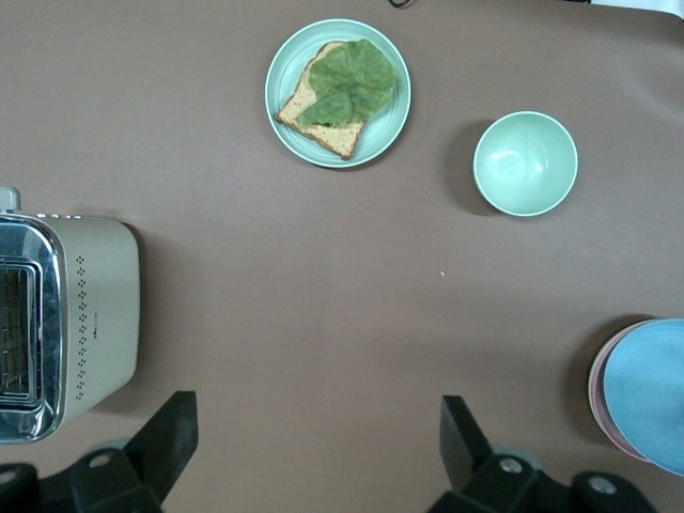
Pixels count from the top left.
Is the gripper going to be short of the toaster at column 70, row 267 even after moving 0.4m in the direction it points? no
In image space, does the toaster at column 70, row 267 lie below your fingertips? no
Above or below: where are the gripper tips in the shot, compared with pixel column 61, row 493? above
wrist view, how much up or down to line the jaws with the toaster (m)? 0.030m up
